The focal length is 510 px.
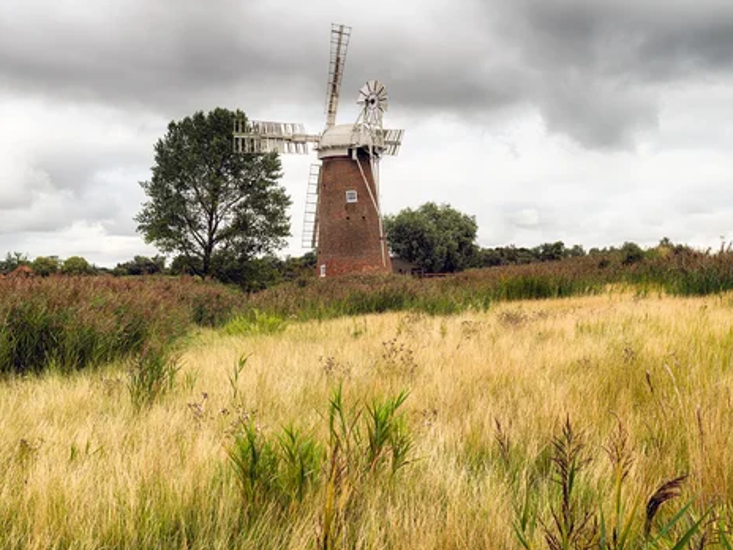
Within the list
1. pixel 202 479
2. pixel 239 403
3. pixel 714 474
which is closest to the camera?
pixel 714 474

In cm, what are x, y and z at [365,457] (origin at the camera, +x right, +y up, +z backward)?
(0, -85, -237)

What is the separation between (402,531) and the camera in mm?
1791

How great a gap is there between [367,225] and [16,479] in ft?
97.5

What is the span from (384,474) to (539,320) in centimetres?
637

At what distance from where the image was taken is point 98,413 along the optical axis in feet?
12.3

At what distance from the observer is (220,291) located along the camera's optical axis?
16.5 metres

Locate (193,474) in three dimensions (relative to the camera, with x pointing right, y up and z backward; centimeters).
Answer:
(-76, -88, -230)

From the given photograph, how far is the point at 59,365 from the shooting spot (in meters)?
5.78

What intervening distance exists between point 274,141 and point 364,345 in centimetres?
3061

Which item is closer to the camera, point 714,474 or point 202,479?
point 714,474

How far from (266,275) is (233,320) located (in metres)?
21.9

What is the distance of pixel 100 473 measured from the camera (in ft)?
7.73

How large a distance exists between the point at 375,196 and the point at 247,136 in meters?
8.97

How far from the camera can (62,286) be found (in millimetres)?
7659

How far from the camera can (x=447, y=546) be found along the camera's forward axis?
5.34ft

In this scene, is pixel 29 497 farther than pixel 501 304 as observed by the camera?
No

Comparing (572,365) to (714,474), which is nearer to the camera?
(714,474)

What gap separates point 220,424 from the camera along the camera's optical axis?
3.30 meters

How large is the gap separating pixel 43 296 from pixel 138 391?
11.7 feet

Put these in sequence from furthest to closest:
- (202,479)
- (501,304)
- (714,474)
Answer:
1. (501,304)
2. (202,479)
3. (714,474)

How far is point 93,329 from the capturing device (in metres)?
6.40

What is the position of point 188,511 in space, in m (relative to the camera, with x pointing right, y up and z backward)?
(-0.70, -0.94, -2.08)
